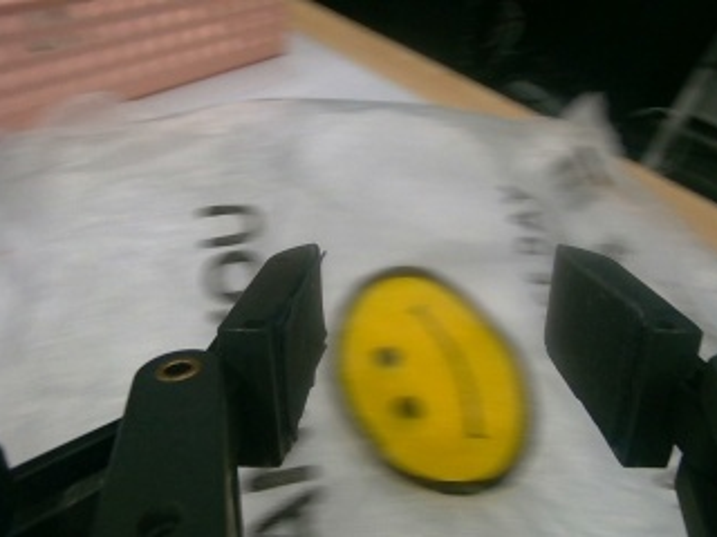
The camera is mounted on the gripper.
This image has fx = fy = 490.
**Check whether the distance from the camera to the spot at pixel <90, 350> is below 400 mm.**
yes

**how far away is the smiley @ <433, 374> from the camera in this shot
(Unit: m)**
0.232

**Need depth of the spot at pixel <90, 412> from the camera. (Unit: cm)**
21.6

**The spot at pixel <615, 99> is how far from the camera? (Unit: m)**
1.587

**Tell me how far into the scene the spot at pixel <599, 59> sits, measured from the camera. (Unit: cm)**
161.0

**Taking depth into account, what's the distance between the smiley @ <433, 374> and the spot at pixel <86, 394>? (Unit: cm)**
15.4

